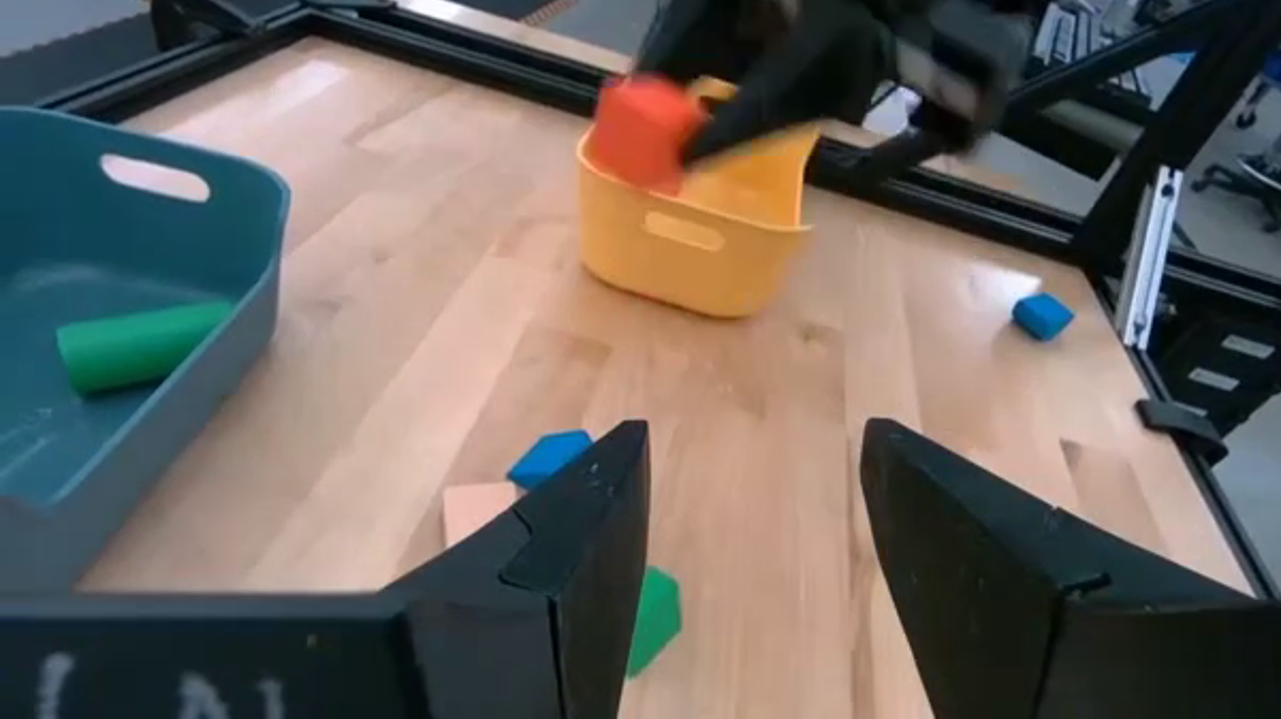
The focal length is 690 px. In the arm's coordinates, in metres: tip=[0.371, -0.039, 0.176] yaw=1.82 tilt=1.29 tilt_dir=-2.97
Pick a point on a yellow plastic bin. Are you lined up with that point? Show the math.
Yellow plastic bin: at (694, 222)
Going straight down, the gripper lands: below the picture
Gap right in the picture: about 0.016 m
Gap up in the picture: about 0.266 m
Picture right, in the arm's axes = (cos(yaw), sin(yaw)) = (cos(1.82), sin(1.82)) = (-0.247, 0.969)
Picture up, in the arm's axes = (-sin(yaw), cos(yaw)) = (-0.969, -0.247)
Move = gap right * picture right + gap up * picture up = 0.016 * (-0.247, 0.969) + 0.266 * (-0.969, -0.247) = (-0.262, -0.050) m
Goal = tip + move = (0.371, -0.039) + (-0.262, -0.050) = (0.109, -0.089) m
Length of the move = sqrt((-0.262)^2 + (-0.050)^2) = 0.267 m
Lined up (within 0.02 m)? 0.267 >= 0.02, so no
